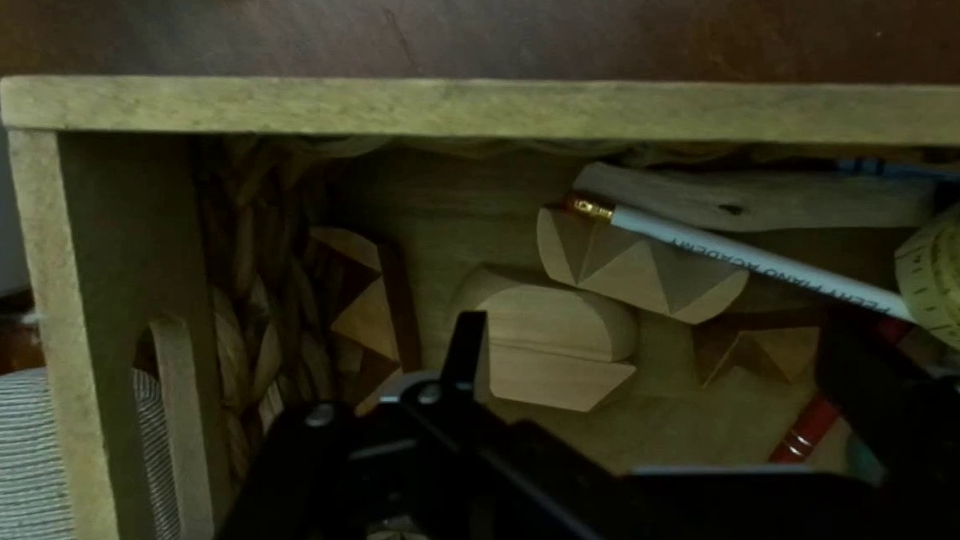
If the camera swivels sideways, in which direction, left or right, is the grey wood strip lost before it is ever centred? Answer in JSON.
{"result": "left"}
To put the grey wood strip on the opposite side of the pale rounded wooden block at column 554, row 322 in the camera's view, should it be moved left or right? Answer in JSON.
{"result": "left"}
